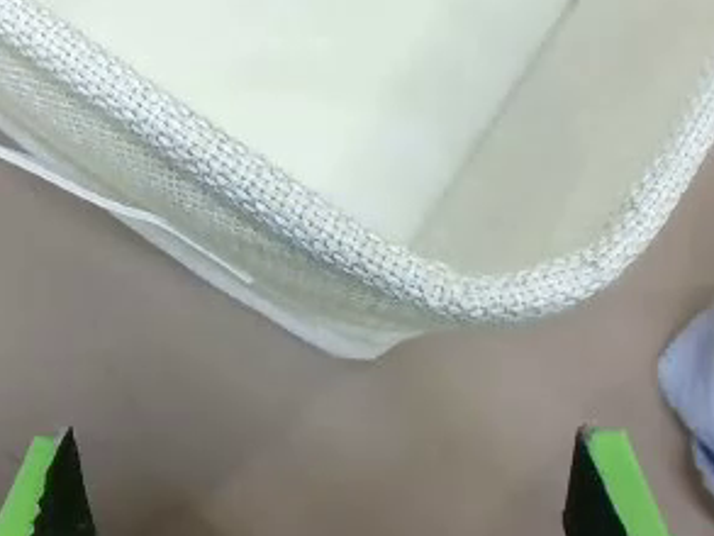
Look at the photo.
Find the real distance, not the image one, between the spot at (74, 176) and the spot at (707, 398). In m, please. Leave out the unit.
0.189
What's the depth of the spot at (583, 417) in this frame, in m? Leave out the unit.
0.265
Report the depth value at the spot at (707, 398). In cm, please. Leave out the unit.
24.7
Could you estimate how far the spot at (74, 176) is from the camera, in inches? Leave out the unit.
8.6
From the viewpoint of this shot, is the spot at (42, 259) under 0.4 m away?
yes
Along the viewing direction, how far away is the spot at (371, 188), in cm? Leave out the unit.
25.8
